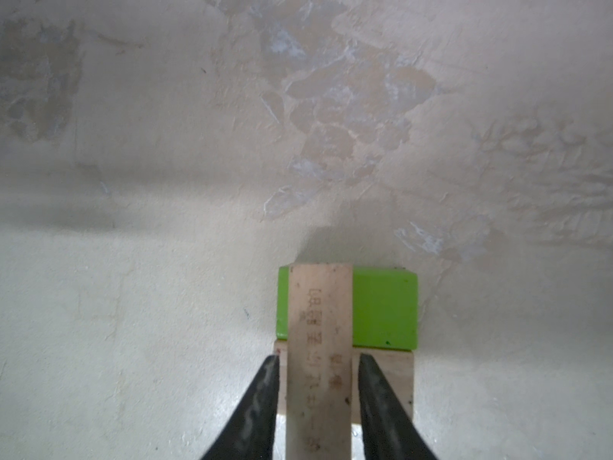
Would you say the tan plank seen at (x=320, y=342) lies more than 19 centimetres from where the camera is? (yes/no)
No
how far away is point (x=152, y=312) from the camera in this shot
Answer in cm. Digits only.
15.9
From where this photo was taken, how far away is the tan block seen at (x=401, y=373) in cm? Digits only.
10.5
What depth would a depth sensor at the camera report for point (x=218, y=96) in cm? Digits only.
16.0
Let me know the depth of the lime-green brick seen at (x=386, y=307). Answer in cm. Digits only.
10.7
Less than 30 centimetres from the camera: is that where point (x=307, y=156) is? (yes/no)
Yes
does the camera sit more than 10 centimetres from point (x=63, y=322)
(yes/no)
Yes
